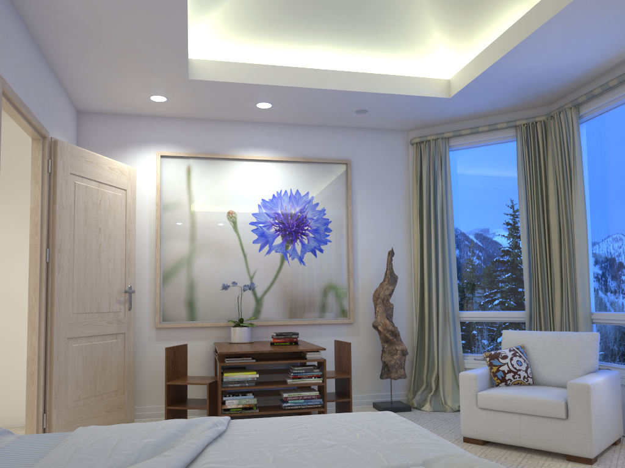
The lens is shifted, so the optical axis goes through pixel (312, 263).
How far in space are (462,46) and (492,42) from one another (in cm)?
41

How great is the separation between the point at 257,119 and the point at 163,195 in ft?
3.37

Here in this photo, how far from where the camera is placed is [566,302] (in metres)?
4.13

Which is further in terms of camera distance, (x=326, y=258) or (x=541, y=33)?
(x=326, y=258)

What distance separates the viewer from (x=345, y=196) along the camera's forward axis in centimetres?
484

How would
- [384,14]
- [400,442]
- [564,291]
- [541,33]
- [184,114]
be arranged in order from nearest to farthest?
[400,442] < [541,33] < [384,14] < [564,291] < [184,114]

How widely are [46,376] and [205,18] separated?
2.58 metres

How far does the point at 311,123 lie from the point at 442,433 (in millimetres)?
2782

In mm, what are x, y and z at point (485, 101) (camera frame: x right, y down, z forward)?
(1378, -1288, 4304)

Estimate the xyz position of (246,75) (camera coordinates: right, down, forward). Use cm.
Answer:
(-47, -135, 388)

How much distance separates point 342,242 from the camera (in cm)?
480

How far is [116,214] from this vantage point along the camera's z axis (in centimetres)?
408

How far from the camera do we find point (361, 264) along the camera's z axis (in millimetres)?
4839

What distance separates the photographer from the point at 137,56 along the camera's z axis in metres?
3.44

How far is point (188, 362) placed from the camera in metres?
4.46

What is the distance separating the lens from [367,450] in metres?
1.49

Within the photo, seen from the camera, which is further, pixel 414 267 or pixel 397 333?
pixel 414 267

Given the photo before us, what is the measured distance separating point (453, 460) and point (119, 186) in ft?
11.7

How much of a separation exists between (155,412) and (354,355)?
174cm

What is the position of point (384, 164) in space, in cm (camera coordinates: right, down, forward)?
(66, -90, 496)

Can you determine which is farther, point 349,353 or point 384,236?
point 384,236

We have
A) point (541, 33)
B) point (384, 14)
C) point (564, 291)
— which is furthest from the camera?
point (564, 291)

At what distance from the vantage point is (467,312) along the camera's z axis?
4675 mm
